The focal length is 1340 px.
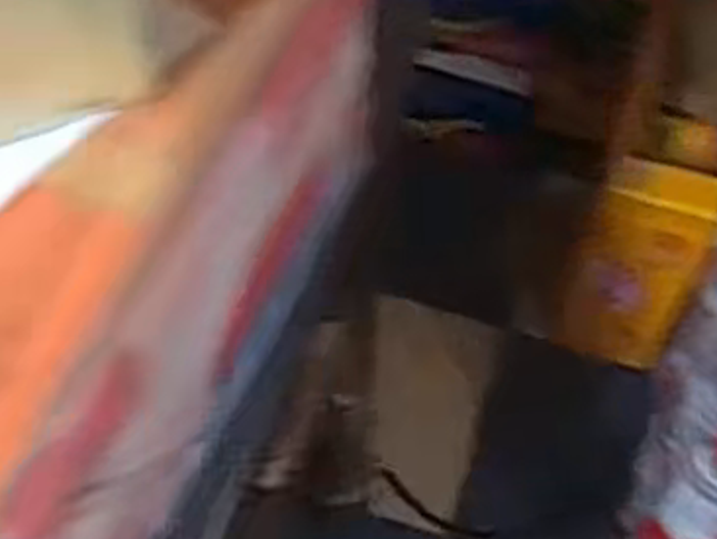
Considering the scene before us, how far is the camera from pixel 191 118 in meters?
0.49

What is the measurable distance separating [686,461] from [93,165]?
734mm

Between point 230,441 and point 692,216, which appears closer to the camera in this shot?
point 230,441

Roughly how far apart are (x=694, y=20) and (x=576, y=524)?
60.7 cm

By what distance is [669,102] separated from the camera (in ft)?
4.26

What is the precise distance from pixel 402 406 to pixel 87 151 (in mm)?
999

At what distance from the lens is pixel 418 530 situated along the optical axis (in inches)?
54.12

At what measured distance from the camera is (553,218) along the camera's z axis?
1.43m

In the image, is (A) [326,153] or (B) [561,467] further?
(B) [561,467]

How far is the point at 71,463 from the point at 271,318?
19.1 centimetres

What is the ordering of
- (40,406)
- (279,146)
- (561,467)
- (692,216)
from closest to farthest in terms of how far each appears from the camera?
(40,406) < (279,146) < (692,216) < (561,467)

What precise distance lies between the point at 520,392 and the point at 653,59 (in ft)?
1.48

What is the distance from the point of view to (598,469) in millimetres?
1570

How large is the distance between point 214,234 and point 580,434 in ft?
3.65

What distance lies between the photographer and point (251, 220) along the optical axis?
0.56 m

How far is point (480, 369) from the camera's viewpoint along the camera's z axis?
1519 millimetres

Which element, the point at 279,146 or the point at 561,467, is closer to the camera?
the point at 279,146

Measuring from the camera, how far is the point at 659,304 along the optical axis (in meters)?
1.33

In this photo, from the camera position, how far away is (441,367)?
1487 mm

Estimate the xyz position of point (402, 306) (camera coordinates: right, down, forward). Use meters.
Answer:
(0.049, 0.040, 1.473)

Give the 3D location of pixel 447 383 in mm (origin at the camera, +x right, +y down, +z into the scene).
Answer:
(99, 125, 1493)

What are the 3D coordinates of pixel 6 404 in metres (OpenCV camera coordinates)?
(-0.114, 0.043, 0.451)

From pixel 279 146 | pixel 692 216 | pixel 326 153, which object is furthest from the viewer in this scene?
pixel 692 216
